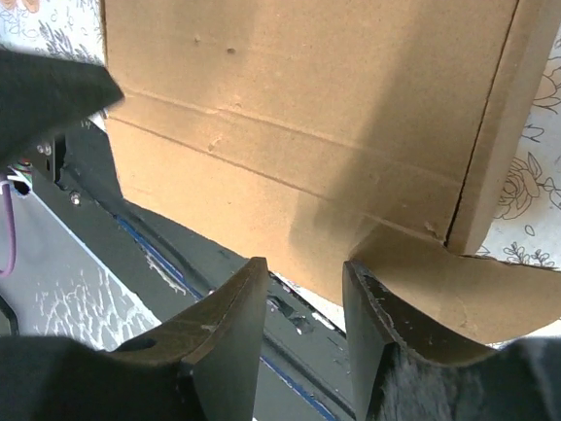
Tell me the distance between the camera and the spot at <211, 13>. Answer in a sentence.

The distance from the camera to the spot at <211, 13> is 0.155 m.

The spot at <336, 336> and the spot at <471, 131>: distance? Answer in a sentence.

The 3D distance between the spot at <336, 336> and the spot at <471, 131> comes to 0.156 m.

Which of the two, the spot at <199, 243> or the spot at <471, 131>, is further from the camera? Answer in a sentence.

Between the spot at <199, 243> and the spot at <471, 131>, the one lying at greater depth is the spot at <199, 243>.

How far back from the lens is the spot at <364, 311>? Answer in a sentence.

From the lens, the spot at <364, 311> is about 0.095 m away.

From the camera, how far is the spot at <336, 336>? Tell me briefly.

The spot at <336, 336> is at a depth of 0.233 m.

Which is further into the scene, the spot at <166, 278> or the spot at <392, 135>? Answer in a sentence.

Between the spot at <392, 135> and the spot at <166, 278>, the one that lies farther from the camera is the spot at <166, 278>.

